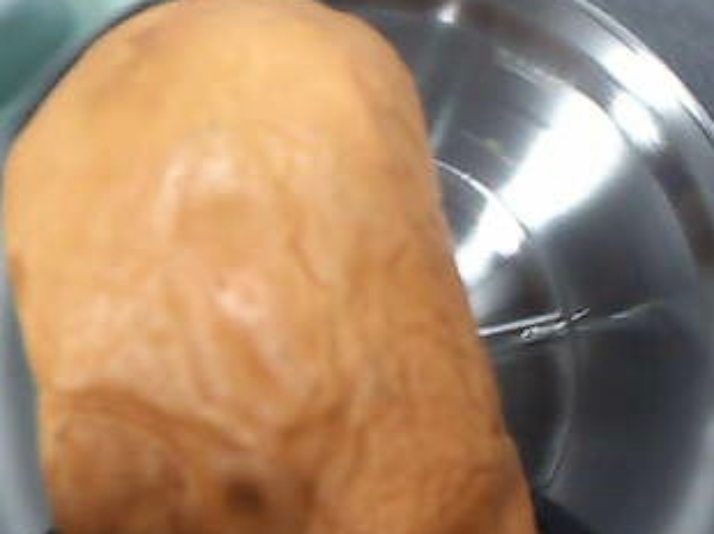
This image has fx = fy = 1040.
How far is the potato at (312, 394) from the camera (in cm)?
10.3
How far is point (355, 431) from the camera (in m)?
0.095
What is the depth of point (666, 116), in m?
0.192
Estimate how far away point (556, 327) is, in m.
0.233
